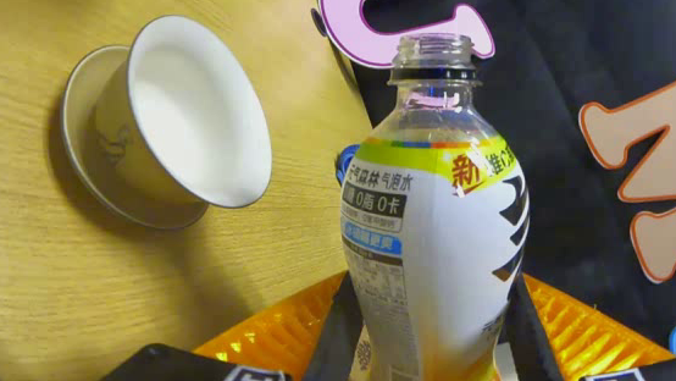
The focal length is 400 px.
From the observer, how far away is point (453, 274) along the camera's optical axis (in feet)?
0.326

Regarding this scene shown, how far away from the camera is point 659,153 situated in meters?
0.464

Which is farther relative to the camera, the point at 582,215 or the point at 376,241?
the point at 582,215

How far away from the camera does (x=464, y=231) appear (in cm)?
9.6

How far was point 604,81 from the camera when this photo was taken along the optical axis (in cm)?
50.1

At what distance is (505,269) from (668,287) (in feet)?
2.035

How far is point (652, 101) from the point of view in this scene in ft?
1.522

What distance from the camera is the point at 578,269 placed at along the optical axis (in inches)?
21.10

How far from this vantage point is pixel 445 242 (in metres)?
0.096

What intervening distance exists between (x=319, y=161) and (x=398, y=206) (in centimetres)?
33.7

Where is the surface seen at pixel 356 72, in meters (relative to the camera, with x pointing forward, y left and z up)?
(0.683, -0.030, 0.243)

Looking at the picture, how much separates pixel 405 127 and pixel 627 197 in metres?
0.583

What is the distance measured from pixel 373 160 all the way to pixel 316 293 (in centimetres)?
5.9

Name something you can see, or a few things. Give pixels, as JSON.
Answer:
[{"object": "cup", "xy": [176, 127]}]

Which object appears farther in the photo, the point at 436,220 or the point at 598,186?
the point at 598,186

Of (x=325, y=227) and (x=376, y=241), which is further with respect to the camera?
(x=325, y=227)

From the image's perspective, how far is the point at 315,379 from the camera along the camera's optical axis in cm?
8.6

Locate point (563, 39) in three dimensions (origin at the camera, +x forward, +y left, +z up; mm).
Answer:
(526, -376, 282)
